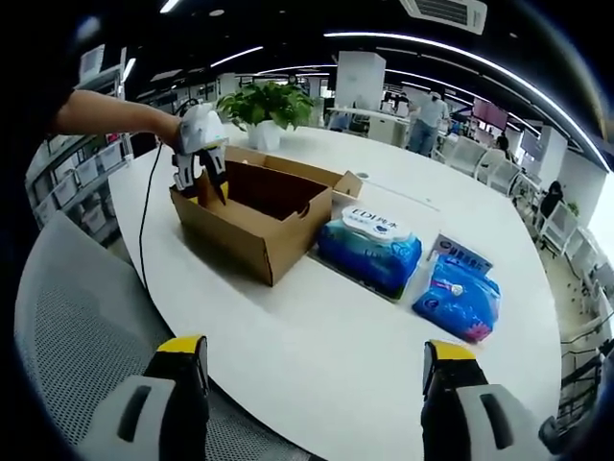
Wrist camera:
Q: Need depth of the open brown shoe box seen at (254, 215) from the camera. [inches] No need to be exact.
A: Its depth is about 16 inches.
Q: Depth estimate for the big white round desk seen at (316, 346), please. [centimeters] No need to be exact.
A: Looks like 22 centimeters.
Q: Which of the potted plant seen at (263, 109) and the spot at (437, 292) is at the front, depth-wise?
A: The spot at (437, 292) is the nearer one.
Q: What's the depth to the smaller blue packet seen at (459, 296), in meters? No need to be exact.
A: Estimated at 0.22 meters.
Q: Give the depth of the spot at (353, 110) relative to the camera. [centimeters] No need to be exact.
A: It's about 296 centimeters away.
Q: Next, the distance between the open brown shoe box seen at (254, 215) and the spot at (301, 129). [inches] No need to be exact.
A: 40 inches or so.
